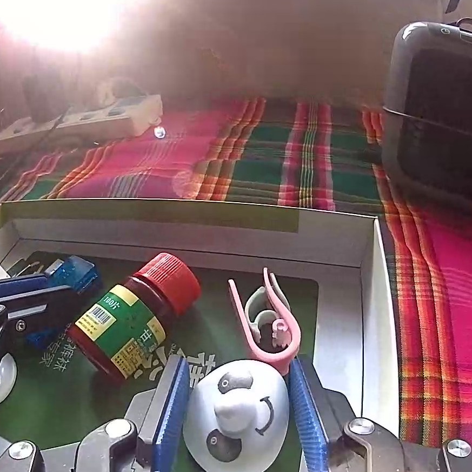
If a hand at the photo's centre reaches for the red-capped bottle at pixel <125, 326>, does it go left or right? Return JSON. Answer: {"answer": "left"}
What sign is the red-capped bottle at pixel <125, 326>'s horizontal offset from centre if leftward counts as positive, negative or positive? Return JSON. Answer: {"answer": "positive"}
